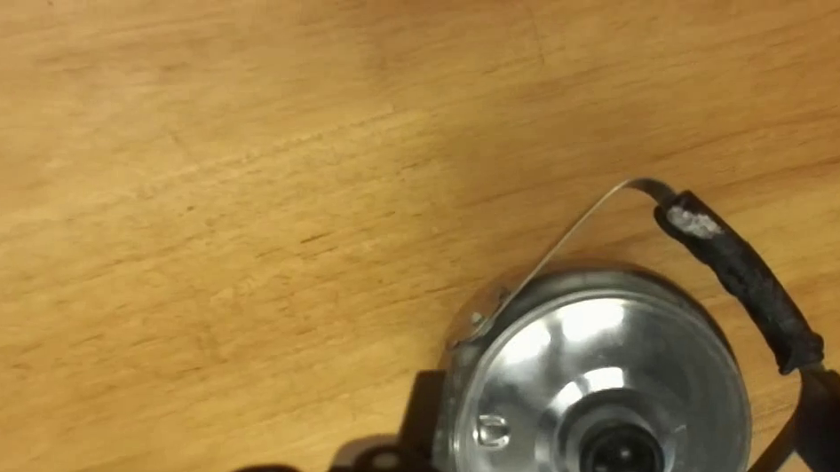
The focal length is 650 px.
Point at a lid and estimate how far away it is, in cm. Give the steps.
Position in the image: (601, 424)
Opposite edges: (481, 345), (743, 470)
Apparent size = √((743 − 481)² + (470 − 345)²) = 290 px
True size ≈ 9.9 cm
Depth = focal length × true size ÷ apparent size = 650 × 9.9 ÷ 290 = 22.2 cm
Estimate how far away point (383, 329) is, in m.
0.27
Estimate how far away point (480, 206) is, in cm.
26.7
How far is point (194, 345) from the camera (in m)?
0.27
